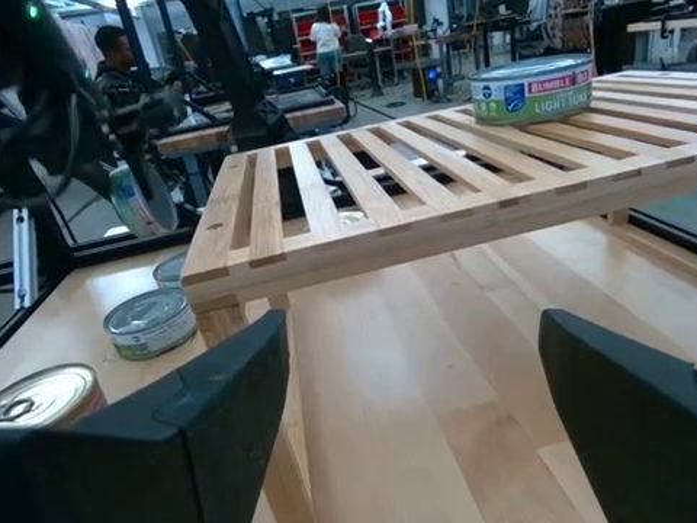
Pixel column 693, row 270: more than 0.9 meters from the lens or not? (yes/no)
Answer:
no
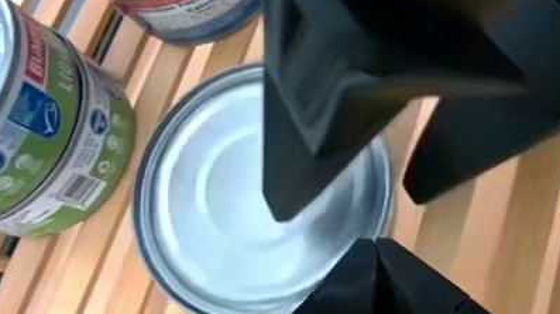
Pixel column 429, row 244: more than 0.1 meters from the lens or not? (yes/no)
Answer:
yes
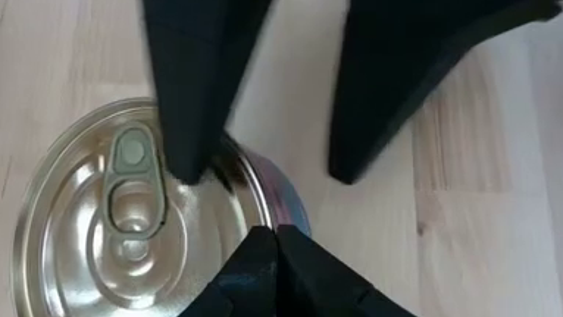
Pixel column 488, row 209: more than 0.1 meters from the lens or not? (yes/no)
Answer:
yes
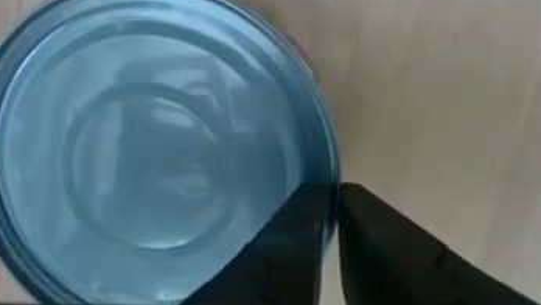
Pixel column 510, row 268: more than 0.077 meters from the lens or not? (yes/no)
Answer:
yes
